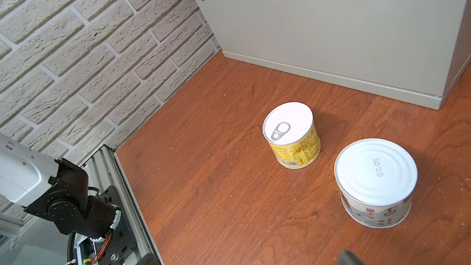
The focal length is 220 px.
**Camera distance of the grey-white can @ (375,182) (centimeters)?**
22.1 cm

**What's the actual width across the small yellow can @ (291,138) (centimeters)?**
6.7 cm

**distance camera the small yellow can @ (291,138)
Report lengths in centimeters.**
30.2 cm

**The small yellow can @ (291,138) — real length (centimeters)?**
9.6 cm

